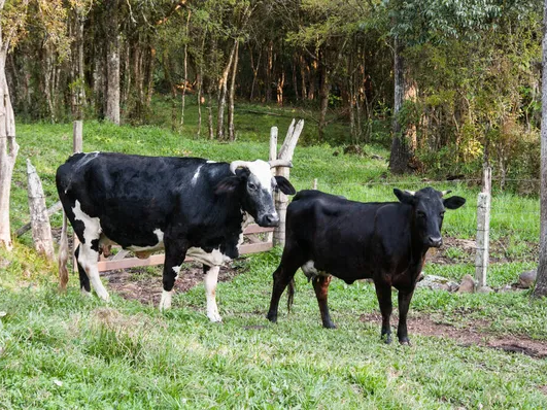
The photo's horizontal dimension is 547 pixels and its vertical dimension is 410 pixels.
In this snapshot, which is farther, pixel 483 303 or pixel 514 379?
pixel 483 303

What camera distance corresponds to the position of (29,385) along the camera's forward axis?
4.70 meters

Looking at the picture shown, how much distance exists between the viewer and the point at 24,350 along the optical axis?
5.10 m

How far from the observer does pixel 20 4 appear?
12005 millimetres

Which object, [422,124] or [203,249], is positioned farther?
[422,124]

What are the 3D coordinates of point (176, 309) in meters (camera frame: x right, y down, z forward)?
(-1.02, 1.11, 7.95)

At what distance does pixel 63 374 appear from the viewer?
4.99m

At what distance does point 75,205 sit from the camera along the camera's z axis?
9.22m

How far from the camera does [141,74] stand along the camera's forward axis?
34136 mm

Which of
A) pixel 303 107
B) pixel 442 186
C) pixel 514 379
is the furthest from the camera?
pixel 303 107

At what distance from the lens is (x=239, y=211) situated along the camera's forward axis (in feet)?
29.0

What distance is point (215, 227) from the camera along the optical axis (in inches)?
346

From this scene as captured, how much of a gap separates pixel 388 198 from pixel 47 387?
13587 mm

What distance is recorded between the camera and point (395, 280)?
827cm

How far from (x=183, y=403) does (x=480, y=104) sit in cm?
1824

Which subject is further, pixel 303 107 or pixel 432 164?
pixel 303 107

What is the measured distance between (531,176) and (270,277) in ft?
34.2

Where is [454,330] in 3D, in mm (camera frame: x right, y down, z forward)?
(2241, 1547, 9338)

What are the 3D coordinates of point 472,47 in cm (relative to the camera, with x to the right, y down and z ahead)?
(569, -450, 2163)

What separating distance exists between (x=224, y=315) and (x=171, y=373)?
3988 millimetres

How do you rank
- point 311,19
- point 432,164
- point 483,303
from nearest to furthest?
1. point 483,303
2. point 432,164
3. point 311,19

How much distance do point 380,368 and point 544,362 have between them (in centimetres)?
231

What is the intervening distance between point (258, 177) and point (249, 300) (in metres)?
2.49
